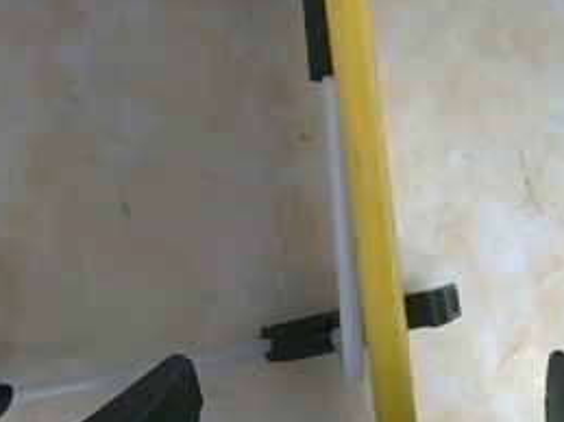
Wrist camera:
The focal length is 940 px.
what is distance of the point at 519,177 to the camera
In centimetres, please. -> 39.1
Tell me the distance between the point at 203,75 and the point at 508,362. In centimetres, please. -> 17.0
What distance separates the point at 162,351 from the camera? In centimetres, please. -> 32.2
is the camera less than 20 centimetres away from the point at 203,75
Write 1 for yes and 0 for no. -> 0
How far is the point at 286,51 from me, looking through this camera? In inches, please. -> 13.7
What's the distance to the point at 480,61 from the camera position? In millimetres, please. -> 386
